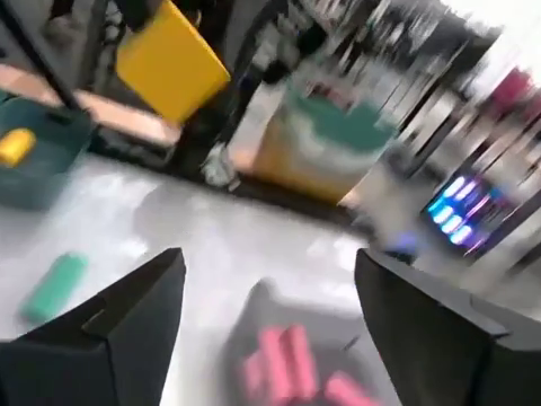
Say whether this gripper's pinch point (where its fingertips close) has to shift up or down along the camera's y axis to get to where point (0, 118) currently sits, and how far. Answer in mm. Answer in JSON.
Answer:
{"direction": "up", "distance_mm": 123}

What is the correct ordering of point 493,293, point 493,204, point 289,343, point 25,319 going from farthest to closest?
point 493,204, point 493,293, point 289,343, point 25,319

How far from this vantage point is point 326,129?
26.37 inches

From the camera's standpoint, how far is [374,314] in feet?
0.32

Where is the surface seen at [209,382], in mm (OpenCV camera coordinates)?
(-59, 171, 344)

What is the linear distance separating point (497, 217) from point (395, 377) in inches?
139.46

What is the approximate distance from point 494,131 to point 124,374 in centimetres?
390.8

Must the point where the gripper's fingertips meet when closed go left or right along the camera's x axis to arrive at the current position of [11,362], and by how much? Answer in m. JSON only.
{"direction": "left", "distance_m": 0.026}

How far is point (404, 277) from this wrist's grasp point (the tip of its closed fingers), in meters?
0.04

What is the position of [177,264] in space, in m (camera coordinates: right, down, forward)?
(-0.024, 0.016, 0.092)

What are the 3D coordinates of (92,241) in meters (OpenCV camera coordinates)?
(-0.202, 0.044, 0.397)

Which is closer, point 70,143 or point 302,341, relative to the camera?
point 302,341

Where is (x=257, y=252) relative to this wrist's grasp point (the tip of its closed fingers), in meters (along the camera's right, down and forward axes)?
(-0.019, 0.052, 0.422)

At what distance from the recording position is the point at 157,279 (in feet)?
0.26

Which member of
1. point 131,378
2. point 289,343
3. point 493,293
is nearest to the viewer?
point 131,378

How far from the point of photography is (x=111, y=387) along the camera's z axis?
5.8cm

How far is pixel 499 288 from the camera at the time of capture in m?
2.93

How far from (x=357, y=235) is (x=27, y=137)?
1.880 feet

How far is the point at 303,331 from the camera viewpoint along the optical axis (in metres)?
0.43

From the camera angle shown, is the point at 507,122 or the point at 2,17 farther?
the point at 507,122

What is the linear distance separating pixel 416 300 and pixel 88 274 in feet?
1.20

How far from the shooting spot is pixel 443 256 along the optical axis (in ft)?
9.56

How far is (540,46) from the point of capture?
124.41 inches

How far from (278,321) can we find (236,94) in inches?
11.88

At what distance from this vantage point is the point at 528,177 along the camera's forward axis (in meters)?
3.23

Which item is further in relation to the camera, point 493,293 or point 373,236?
point 493,293

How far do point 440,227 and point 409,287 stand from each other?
3624mm
